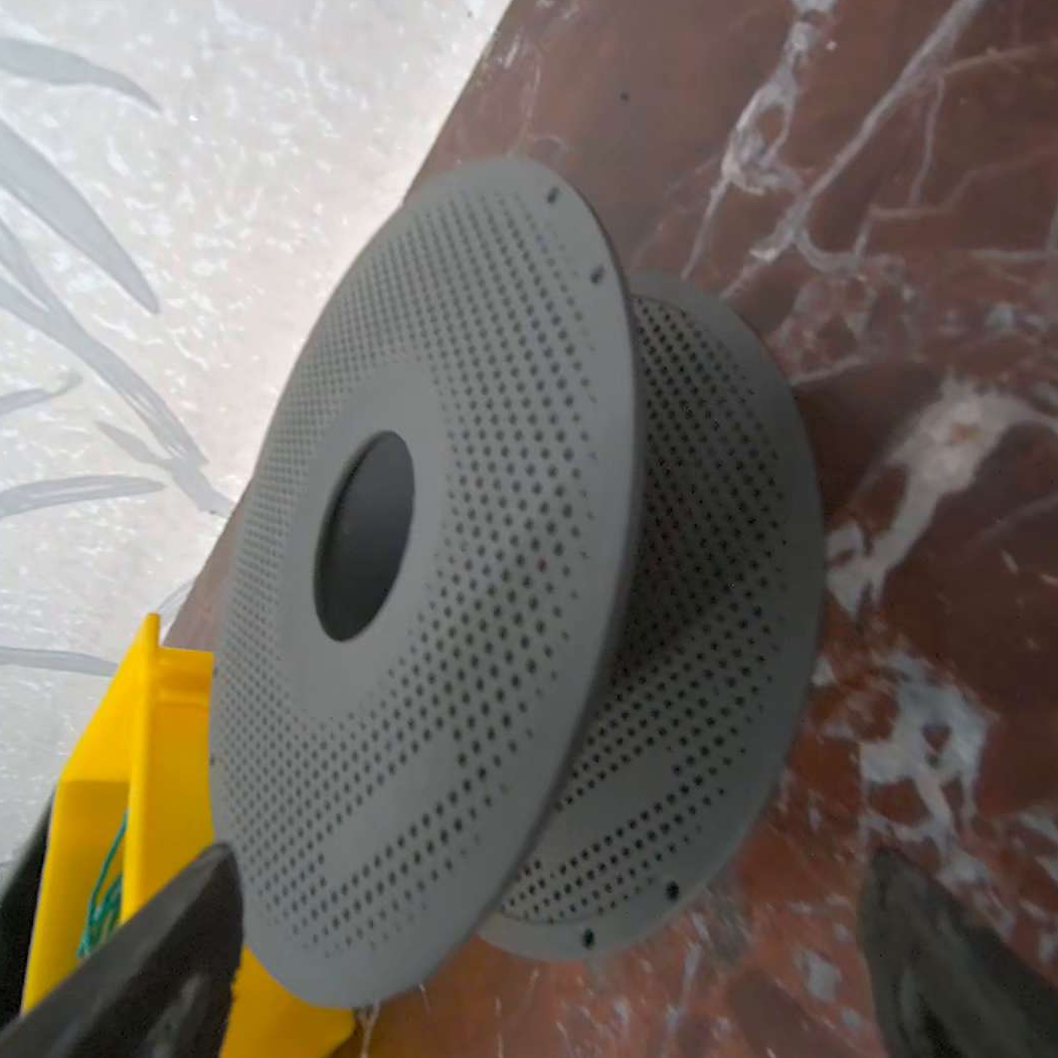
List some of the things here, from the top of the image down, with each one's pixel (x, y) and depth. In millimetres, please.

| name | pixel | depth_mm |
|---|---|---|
| gray perforated spool | [690, 740] | 166 |
| gray perforated spool | [377, 791] | 146 |

